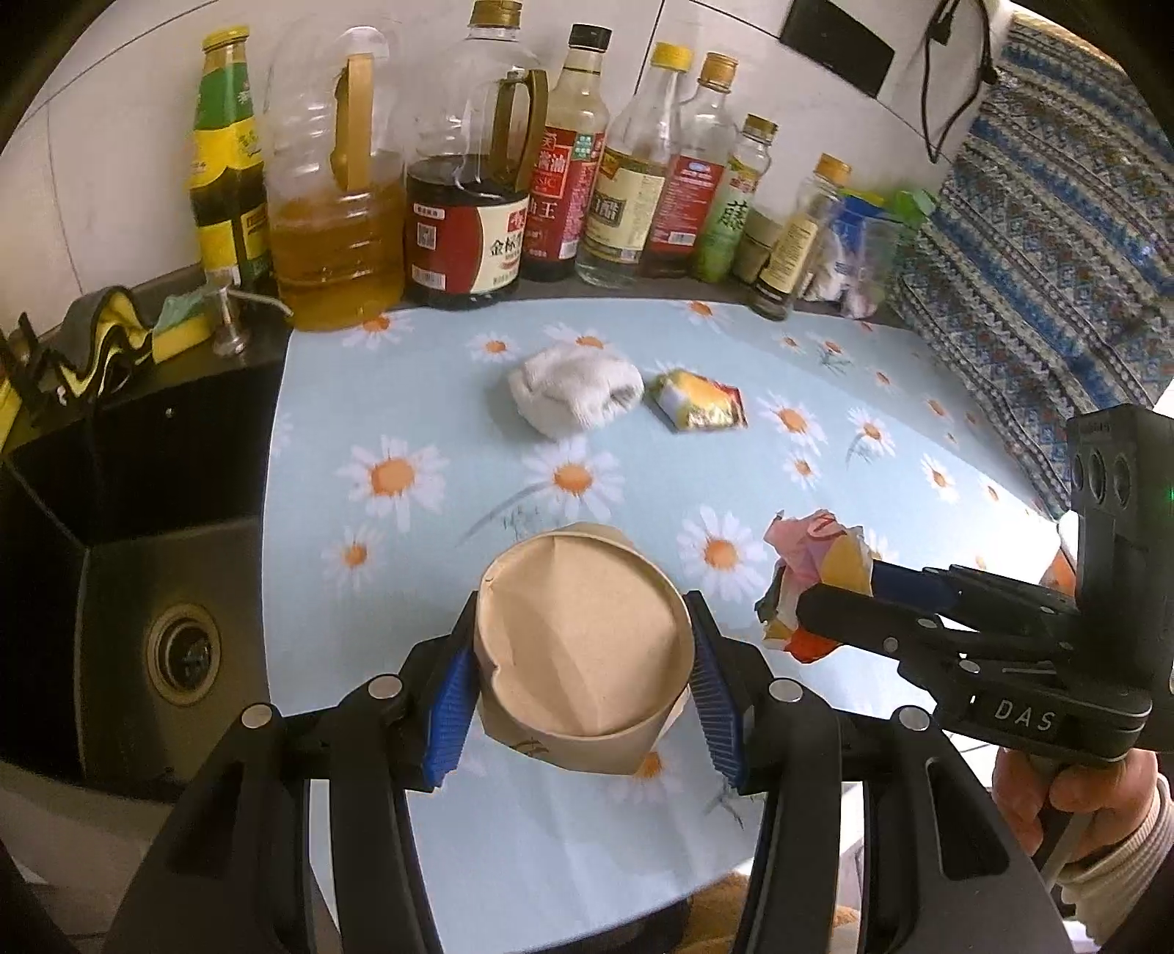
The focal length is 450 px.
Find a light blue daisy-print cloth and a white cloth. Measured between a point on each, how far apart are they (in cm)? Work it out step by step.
Light blue daisy-print cloth: pixel (405, 468), depth ≈ 24.8 cm
White cloth: pixel (569, 389), depth ≈ 23.3 cm
Difference in the image plane ≈ 10.4 cm
Depth difference = 24.8 − 23.3 = 1.5 cm
Total distance = √(difference in the image plane² + depth difference²) = √(10.4² + 1.5²) = 10.5 cm
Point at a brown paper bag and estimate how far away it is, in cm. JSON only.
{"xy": [585, 634], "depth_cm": 9.0}
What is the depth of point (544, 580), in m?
0.094
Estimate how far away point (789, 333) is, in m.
0.442
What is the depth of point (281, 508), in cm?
21.3
